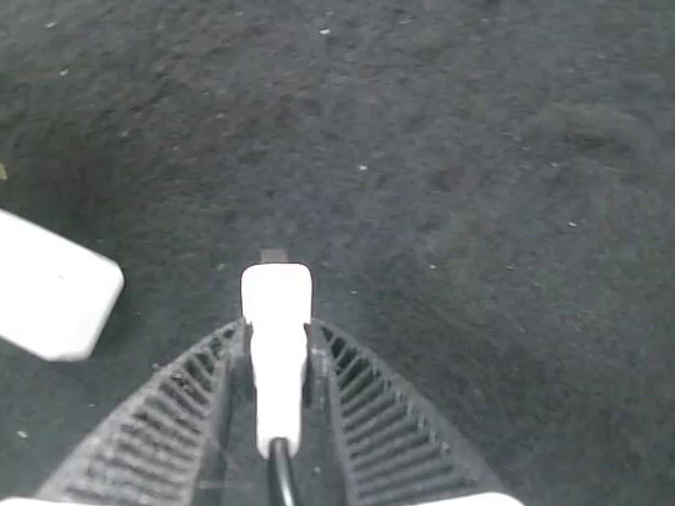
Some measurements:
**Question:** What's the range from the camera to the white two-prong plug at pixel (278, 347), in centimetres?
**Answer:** 12.0 centimetres

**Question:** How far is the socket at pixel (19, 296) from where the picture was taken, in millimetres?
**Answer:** 153 millimetres

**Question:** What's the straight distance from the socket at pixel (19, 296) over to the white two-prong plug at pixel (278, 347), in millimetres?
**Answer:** 83 millimetres

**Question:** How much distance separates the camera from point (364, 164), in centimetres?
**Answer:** 17.9 centimetres

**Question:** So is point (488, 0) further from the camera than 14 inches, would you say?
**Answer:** no

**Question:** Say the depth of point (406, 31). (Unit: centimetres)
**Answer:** 18.5 centimetres

